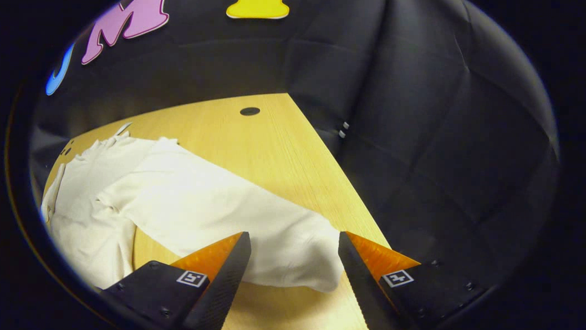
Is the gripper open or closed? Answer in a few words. It is open
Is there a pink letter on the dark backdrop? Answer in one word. Yes
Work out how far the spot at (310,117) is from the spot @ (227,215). 55.8 cm
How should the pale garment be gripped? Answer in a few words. Pinch the fabric firmly
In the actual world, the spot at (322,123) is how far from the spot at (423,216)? 53.9 cm
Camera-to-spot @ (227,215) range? 22.0 cm
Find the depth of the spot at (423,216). 42.4 cm
